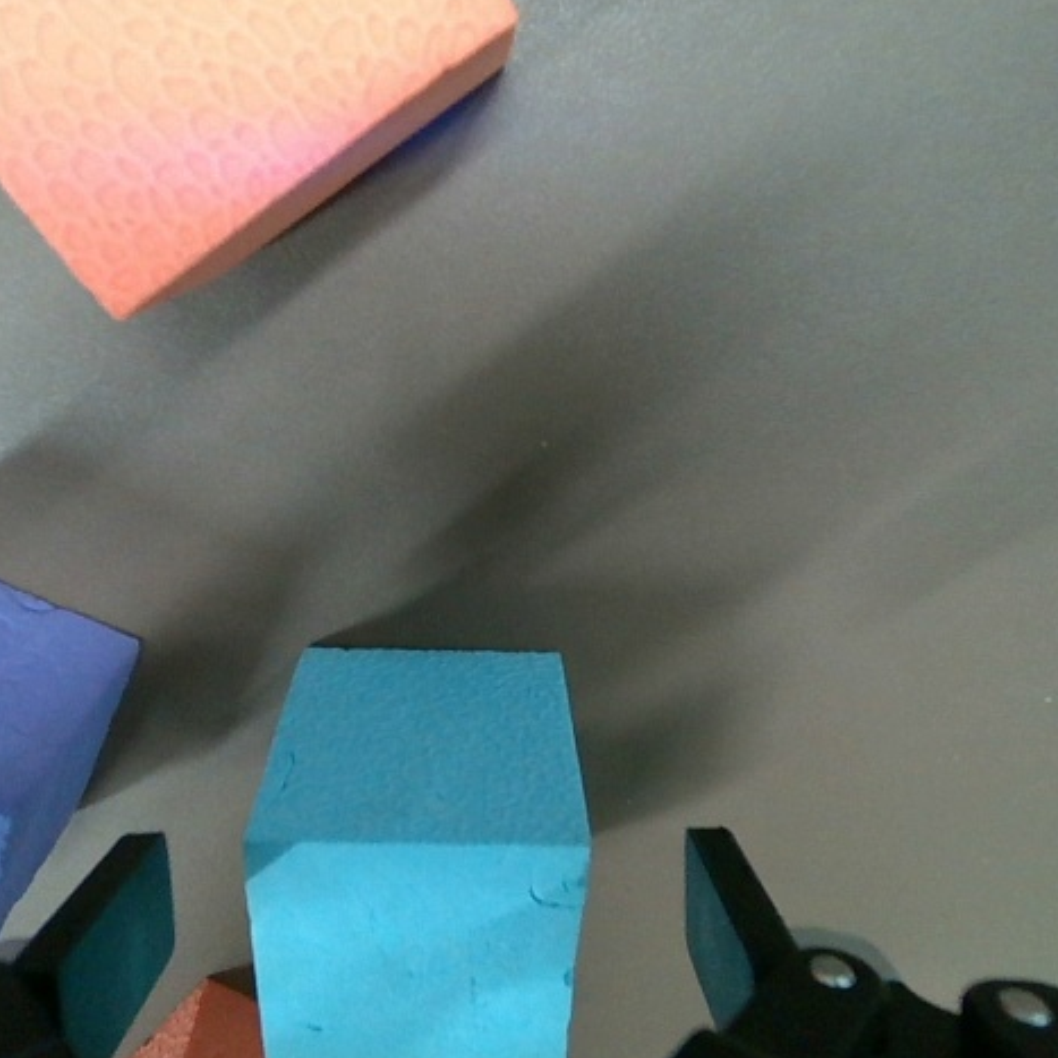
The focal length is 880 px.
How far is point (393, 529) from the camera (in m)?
0.183
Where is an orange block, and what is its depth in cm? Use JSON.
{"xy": [161, 118], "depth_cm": 9.7}
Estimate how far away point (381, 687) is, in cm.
18.3
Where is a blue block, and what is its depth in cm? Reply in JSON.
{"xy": [420, 821], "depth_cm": 14.8}
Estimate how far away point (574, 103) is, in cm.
15.0
